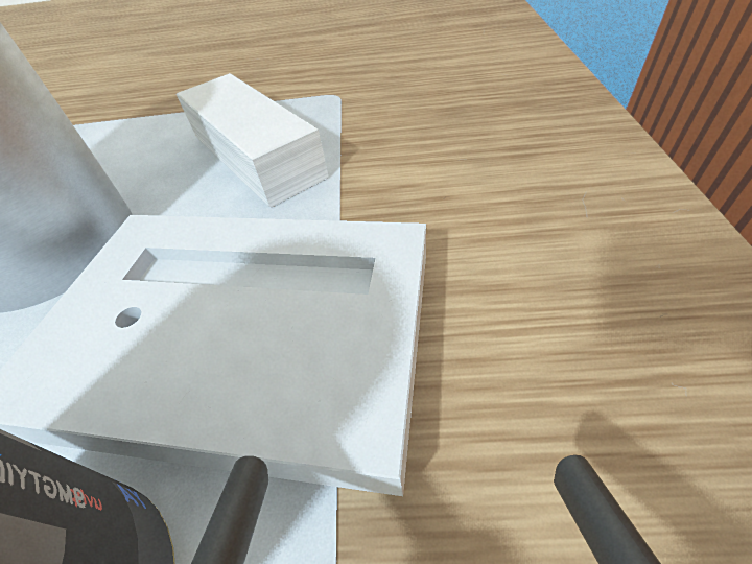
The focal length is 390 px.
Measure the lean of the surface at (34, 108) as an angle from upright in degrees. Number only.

0

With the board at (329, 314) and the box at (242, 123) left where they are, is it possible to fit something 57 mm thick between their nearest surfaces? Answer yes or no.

no

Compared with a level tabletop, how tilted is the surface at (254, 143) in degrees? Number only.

0

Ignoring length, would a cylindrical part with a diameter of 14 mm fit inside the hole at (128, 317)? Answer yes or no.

no

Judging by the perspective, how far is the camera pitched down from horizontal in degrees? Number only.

49

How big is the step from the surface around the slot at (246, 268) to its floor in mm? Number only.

7

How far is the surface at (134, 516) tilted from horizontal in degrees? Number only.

90

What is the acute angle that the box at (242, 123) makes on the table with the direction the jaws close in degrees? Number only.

52

